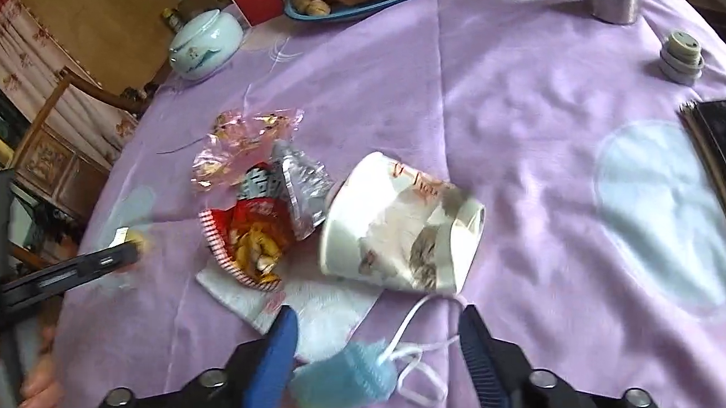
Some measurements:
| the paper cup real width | 8.8 cm |
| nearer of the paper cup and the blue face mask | the blue face mask |
